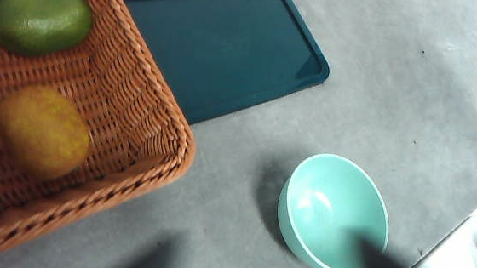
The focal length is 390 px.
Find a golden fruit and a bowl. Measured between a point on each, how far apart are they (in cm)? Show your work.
Golden fruit: at (42, 129), depth: about 27.7 cm
Bowl: at (333, 213), depth: about 42.8 cm
Gap in the image plane: about 24.9 cm
Depth gap = 42.8 - 27.7 = 15.1 cm
Total distance = sqrt(gap in the image plane^2 + depth gap^2) = sqrt(24.9^2 + 15.1^2) = 29.1 cm
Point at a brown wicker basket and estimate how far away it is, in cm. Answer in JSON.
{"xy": [149, 102], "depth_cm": 32.9}
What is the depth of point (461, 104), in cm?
67.0
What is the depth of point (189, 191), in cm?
37.1
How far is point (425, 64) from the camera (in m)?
0.67
